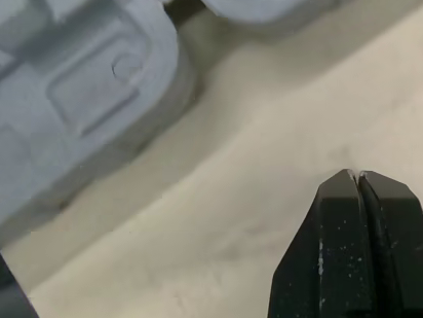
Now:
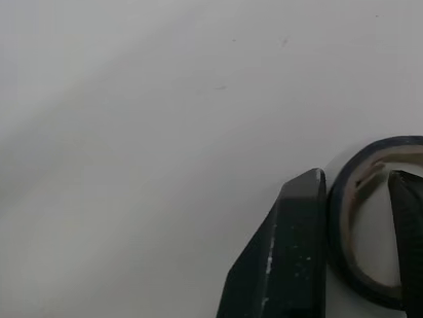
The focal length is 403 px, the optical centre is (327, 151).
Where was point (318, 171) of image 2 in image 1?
on the gripper
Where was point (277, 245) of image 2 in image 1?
on the gripper
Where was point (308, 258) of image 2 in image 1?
on the gripper
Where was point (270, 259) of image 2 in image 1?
on the gripper
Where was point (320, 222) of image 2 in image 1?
on the gripper
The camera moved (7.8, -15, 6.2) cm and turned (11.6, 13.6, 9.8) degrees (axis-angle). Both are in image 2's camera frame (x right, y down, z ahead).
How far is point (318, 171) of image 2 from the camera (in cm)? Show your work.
Same point in image 1: it moves with the camera, so can't triangulate
Depth by eye ≈ 9.7 cm
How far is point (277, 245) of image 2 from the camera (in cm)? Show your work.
Same point in image 1: it moves with the camera, so can't triangulate
Depth by eye ≈ 6.5 cm
